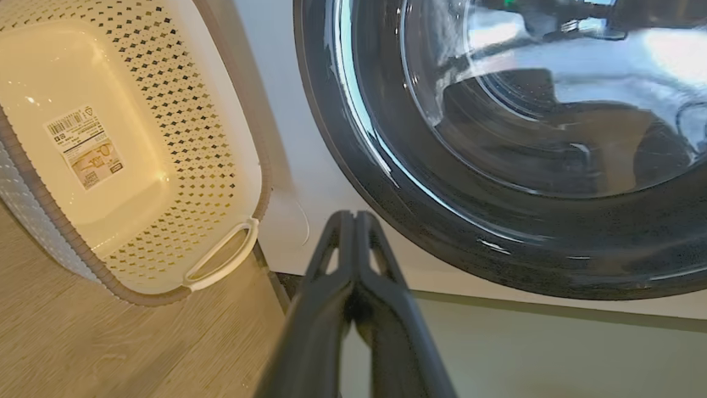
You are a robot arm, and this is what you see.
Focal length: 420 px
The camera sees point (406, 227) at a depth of 46.5cm.
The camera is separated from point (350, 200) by 53.8cm.
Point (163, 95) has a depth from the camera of 49.7cm.
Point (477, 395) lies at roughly 63.7cm from the camera.
